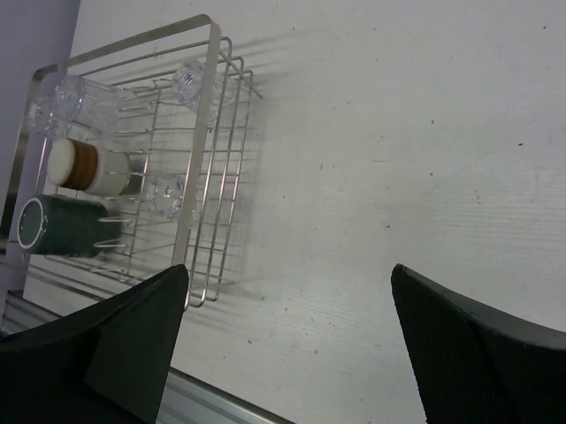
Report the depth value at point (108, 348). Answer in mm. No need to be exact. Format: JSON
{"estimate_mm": 85}
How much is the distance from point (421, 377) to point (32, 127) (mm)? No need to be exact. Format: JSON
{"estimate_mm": 613}
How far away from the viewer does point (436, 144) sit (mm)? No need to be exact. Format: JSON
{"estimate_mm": 312}
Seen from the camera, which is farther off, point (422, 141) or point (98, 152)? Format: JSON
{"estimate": "point (98, 152)"}
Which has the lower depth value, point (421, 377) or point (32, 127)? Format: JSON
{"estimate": "point (421, 377)"}
